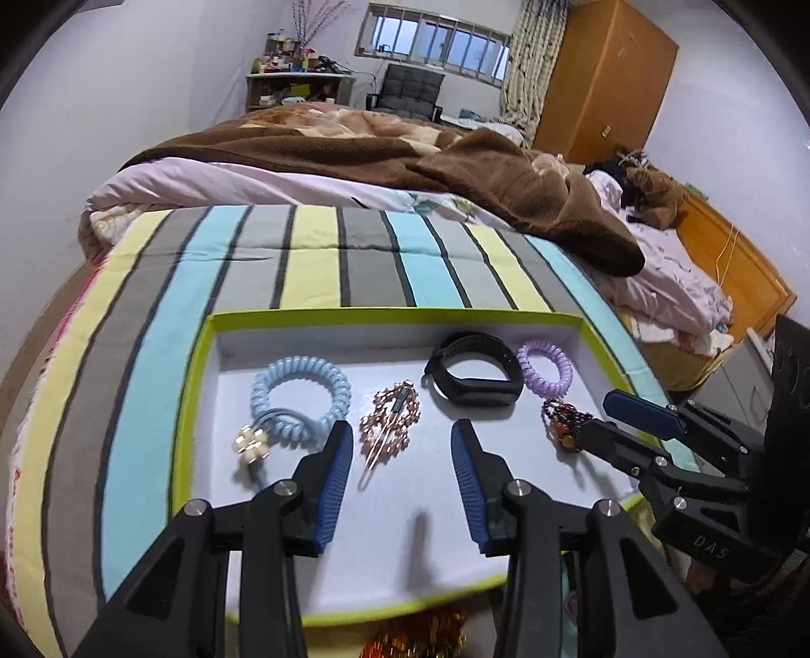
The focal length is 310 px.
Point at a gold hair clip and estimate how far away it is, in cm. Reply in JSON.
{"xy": [392, 439], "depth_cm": 16.2}
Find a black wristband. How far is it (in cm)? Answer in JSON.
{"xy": [462, 392], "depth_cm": 17.7}
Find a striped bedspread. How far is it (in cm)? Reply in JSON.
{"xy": [178, 261], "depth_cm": 21.7}
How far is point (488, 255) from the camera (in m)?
0.326
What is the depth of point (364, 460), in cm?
15.2
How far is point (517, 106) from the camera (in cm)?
174.3
